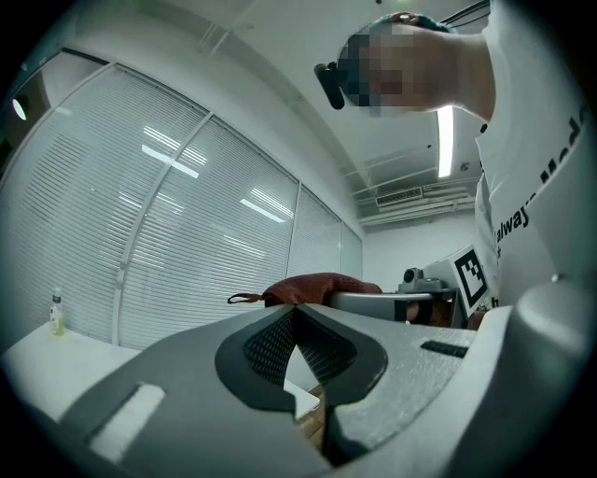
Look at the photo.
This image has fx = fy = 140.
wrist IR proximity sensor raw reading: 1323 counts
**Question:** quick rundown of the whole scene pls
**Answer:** Fisheye view over a grey gripper with dark textured fingers in an indoor room with white walls and glass partitions with blinds. A dark red fabric item lies beyond the fingers, and a small bottle stands off to the left. A person in a white printed T-shirt is on the right, face pixelated, near a black-and-white square marker.

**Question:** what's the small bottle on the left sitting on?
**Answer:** The bottle is on a white tabletop next to the glass partition.

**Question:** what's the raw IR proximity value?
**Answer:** 1323 counts

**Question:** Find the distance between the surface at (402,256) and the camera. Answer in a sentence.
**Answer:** Seen from the camera, the surface at (402,256) lies at a depth of 2.65 m.

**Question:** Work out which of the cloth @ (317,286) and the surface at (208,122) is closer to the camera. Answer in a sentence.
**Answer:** Between the surface at (208,122) and the cloth @ (317,286), the nearer to the camera turns out to be the cloth @ (317,286).

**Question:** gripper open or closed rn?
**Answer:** Closed, fingertips touching

